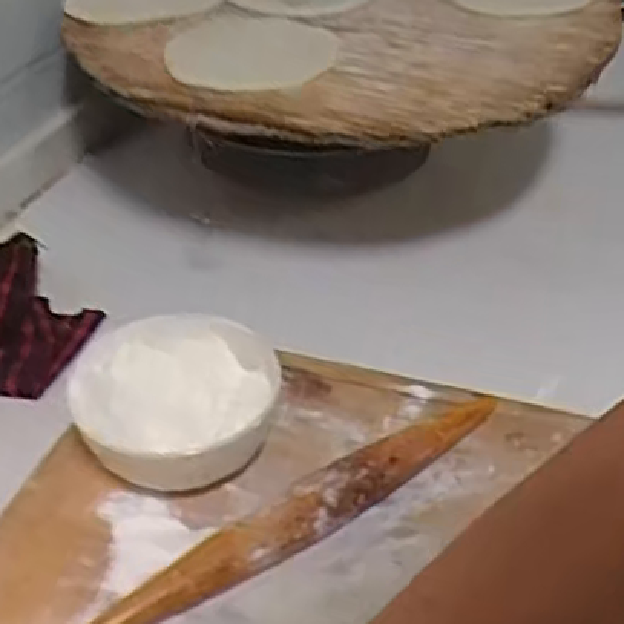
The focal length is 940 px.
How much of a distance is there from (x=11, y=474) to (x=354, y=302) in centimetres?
30.1

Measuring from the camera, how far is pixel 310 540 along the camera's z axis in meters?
0.466

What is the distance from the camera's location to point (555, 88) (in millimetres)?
642

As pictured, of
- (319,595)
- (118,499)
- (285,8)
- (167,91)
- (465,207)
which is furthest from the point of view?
(465,207)

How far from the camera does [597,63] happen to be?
645 millimetres

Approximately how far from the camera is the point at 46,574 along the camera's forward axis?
47.4cm

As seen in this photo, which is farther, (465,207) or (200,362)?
(465,207)

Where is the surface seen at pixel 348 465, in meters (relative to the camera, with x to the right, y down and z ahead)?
(0.019, 0.080, 0.487)

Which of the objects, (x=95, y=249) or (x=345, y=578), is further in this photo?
(x=95, y=249)

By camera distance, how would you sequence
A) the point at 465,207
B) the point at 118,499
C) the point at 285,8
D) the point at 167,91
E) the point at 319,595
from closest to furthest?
the point at 319,595 < the point at 118,499 < the point at 167,91 < the point at 285,8 < the point at 465,207

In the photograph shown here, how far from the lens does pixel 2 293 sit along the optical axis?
0.623m

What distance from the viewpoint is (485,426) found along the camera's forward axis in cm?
54.7

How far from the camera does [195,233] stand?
0.743 metres

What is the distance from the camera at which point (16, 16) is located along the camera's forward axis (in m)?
0.747

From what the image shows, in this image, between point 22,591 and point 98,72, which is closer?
point 22,591

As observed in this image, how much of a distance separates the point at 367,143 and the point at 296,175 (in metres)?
0.276

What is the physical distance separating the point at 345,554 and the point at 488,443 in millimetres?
120

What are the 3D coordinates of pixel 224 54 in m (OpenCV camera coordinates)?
(-0.070, -0.207, 0.776)

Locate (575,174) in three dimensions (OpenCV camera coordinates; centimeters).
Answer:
(27.6, -14.4, 98.3)

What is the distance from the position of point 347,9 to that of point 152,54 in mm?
165

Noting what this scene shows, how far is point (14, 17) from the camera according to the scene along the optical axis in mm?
748

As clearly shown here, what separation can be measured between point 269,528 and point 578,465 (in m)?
0.205

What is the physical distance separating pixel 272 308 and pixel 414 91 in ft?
0.719
